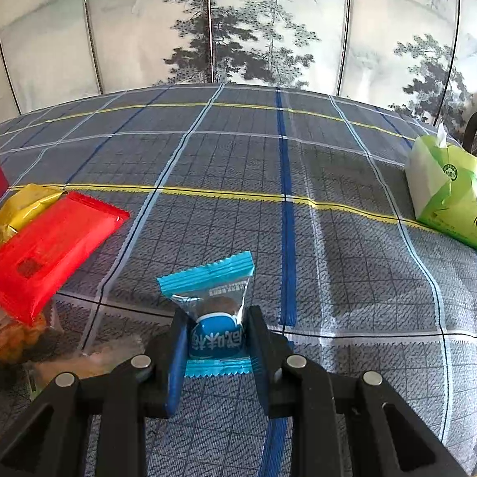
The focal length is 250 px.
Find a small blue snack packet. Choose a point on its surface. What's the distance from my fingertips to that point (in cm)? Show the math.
Where the fingertips would meet: at (219, 316), depth ≈ 12.9 cm
Small blue snack packet: at (209, 292), depth ≈ 10.9 cm
Ahead = object depth − fingertip depth = 10.9 − 12.9 = -2.0 cm
Right of the fingertips ≈ -0.5 cm
Down from the fingertips ≈ -1.6 cm
Distance = √(ahead² + right² + down²) = √((-2.0)² + (-0.5)² + (-1.6)²) = 2.6 cm
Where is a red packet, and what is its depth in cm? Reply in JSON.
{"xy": [22, 274], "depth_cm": 11.3}
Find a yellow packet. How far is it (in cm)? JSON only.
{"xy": [32, 199], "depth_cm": 17.7}
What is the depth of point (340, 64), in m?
0.69
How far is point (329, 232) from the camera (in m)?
0.17
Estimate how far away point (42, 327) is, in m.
0.11
